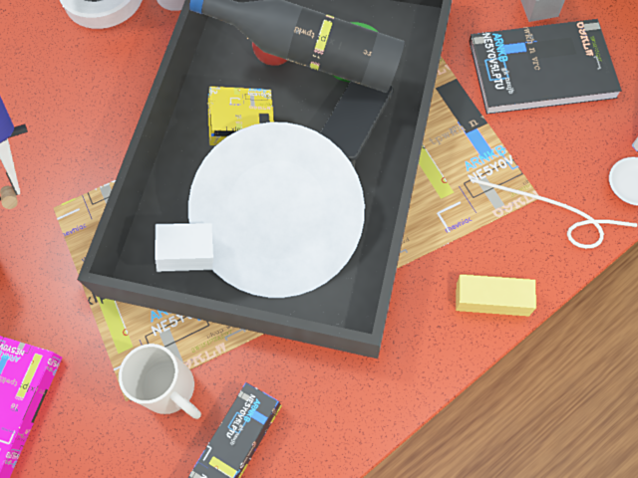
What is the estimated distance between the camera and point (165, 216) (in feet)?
3.25

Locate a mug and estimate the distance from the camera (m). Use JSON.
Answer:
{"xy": [156, 378], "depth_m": 0.899}

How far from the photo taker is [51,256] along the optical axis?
0.98m

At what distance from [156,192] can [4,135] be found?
0.920 feet

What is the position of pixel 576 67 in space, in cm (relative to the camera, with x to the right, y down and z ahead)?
(39.2, -26.2, 103.3)

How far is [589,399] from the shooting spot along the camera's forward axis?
1453mm

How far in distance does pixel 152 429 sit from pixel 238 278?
226mm

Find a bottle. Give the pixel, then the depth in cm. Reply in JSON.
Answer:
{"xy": [312, 39], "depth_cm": 93.1}

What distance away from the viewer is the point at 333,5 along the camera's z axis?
1.12m

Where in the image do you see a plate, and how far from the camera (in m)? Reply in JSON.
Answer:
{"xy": [278, 208], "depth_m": 0.938}

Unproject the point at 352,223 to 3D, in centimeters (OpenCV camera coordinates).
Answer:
(4.6, -2.1, 93.2)

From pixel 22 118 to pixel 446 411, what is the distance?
1.01 meters

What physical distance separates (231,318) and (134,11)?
1.910 feet

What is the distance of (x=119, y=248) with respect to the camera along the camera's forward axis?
0.96m

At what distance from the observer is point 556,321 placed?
152.1cm

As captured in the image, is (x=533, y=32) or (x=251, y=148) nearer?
(x=251, y=148)

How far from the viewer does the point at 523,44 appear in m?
1.05

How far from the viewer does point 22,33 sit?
1.14 m
